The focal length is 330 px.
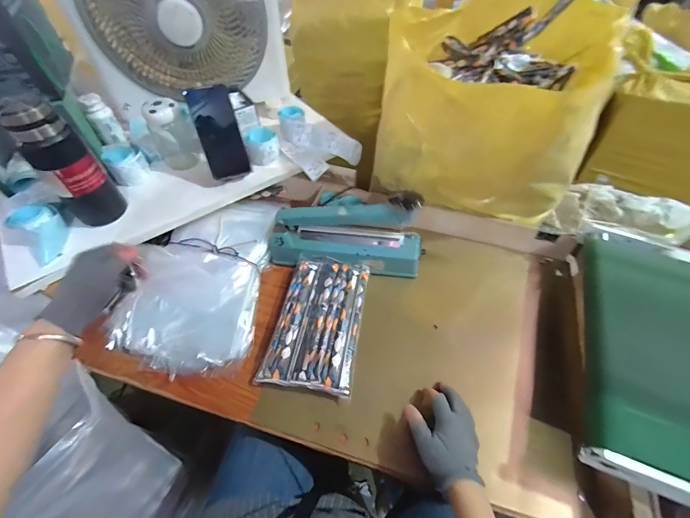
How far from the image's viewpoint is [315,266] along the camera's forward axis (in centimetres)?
66.4

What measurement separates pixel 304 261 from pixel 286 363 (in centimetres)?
20.8

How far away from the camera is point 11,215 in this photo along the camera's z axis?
0.593 m

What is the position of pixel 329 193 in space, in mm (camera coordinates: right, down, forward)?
(-36, -153, 779)

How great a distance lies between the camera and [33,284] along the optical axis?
55.3cm

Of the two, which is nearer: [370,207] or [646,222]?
[370,207]

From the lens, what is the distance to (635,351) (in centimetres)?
60.0

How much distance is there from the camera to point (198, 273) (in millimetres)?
626

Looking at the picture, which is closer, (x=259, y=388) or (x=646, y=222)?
(x=259, y=388)

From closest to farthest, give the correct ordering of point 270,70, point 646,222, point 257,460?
1. point 257,460
2. point 270,70
3. point 646,222

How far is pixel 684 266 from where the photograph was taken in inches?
21.83

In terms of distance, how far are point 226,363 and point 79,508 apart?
33.7 centimetres

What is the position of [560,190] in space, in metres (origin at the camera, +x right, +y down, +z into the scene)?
(0.431, -0.135, 0.645)

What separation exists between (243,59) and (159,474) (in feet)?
2.876

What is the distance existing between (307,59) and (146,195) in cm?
72.3

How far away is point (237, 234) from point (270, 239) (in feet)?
0.227

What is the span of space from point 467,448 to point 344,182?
1.835ft

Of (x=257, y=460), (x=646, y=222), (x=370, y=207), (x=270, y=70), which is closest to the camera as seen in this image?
(x=257, y=460)

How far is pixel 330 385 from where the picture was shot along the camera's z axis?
1.749 ft

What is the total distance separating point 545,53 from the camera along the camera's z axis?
28.04 inches

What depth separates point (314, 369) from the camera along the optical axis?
21.31 inches

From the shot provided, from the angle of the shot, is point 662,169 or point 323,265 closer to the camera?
point 323,265

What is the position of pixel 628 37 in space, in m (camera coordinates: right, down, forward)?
(0.782, -0.609, 0.888)
